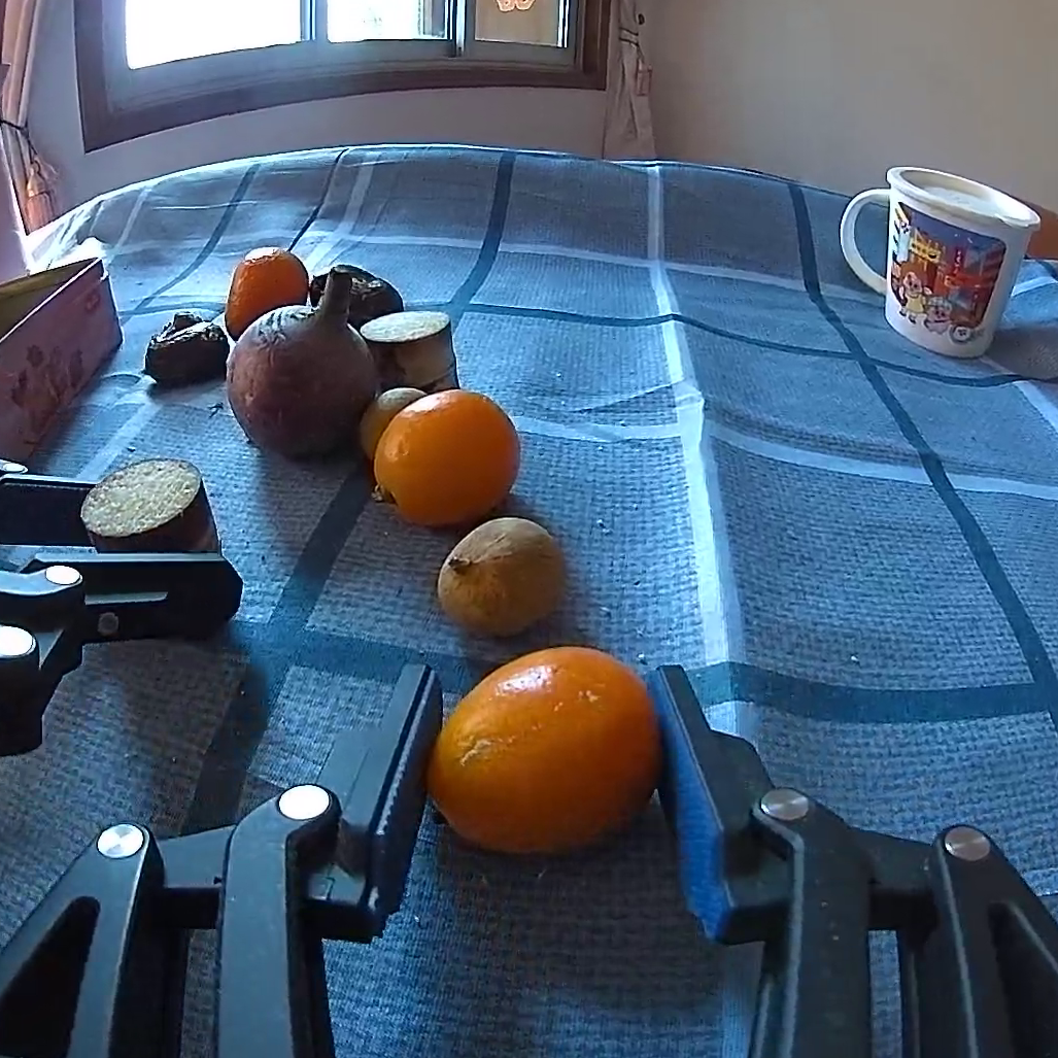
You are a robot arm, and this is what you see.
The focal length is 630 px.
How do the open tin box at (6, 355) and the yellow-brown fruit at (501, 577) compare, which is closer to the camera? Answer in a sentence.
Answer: Between the open tin box at (6, 355) and the yellow-brown fruit at (501, 577), the lens is nearest to the yellow-brown fruit.
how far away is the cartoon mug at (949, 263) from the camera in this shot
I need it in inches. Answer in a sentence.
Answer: The camera sees the cartoon mug at (949, 263) at a depth of 10.7 in.
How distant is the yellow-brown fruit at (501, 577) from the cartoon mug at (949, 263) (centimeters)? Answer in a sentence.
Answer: The distance separating the cartoon mug at (949, 263) and the yellow-brown fruit at (501, 577) is roughly 31.1 cm.
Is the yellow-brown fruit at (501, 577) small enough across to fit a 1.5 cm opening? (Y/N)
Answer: N.
